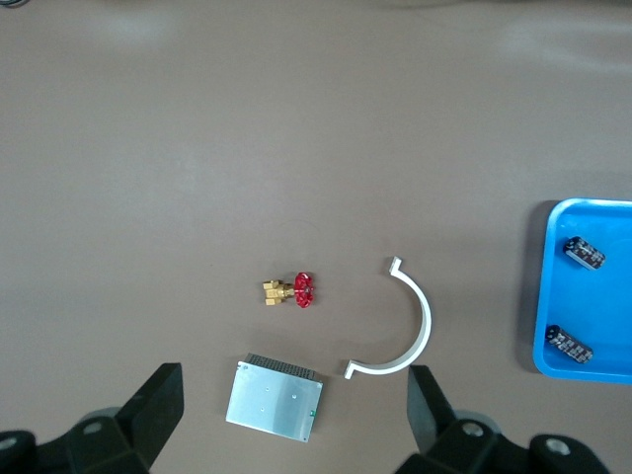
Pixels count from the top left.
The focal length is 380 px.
From fingertips to the red-handled brass valve located at (277, 290), what's the distance? I need it in inches. about 16.1 in
Looking at the image, is the silver box located at (275, 395) situated on the gripper's left or right? left
how far do I still have to push forward to be even with the white curved clamp located at (380, 369)
I need it in inches. about 15.5 in
